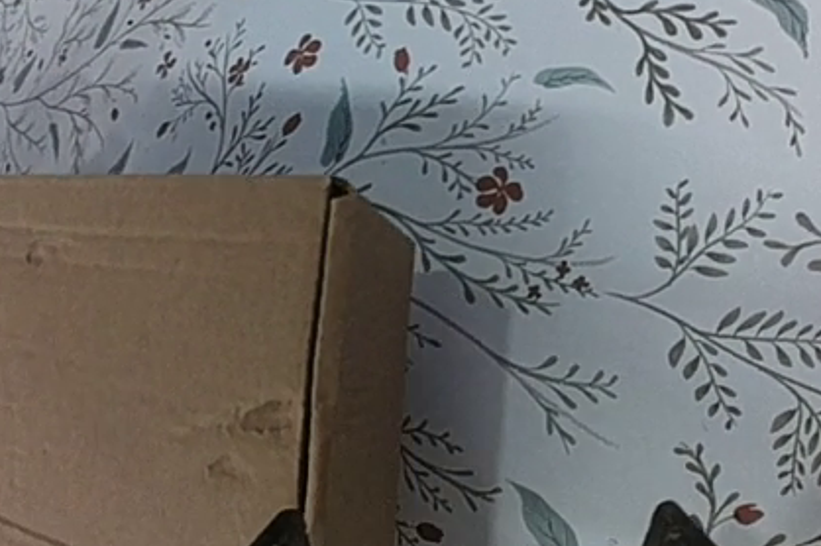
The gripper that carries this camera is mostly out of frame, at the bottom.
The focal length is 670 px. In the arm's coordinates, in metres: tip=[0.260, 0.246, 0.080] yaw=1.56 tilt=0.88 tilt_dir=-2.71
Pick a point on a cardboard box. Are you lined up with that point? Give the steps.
Cardboard box: at (118, 370)
Where the gripper would land, going straight down: (609, 488)
Error right in the picture ≈ -0.083 m
Error up in the picture ≈ 0.027 m
Picture right, in the arm's axes = (cos(yaw), sin(yaw)) = (cos(1.56), sin(1.56)) = (0.011, 1.000)
Picture up, in the arm's axes = (-sin(yaw), cos(yaw)) = (-1.000, 0.011)
Move = error right × picture right + error up × picture up = -0.083 × (0.011, 1.000) + 0.027 × (-1.000, 0.011) = (-0.028, -0.083) m
Goal = tip + move = (0.260, 0.246) + (-0.028, -0.083) = (0.232, 0.163) m
Length of the move = √((-0.028)² + (-0.083)²) = 0.088 m
Lined up (within 0.02 m)? 0.088 ≥ 0.02, so no
